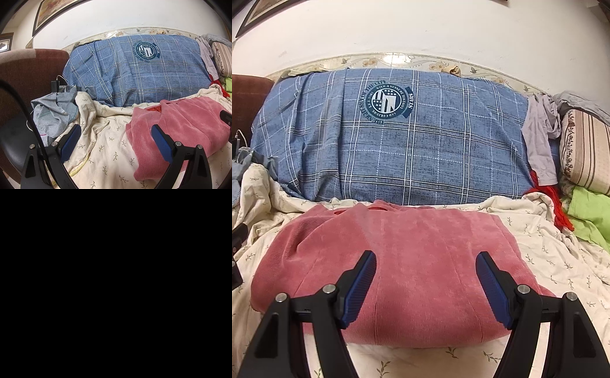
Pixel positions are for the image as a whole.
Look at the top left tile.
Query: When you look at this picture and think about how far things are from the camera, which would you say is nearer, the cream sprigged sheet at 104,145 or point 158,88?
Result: the cream sprigged sheet at 104,145
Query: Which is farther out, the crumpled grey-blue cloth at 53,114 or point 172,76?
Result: point 172,76
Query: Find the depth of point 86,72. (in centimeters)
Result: 48.0 cm
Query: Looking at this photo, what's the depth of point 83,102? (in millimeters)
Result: 323 mm
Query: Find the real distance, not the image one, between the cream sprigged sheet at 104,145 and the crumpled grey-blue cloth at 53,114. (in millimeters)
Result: 207 mm
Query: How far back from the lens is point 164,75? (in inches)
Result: 16.3 in
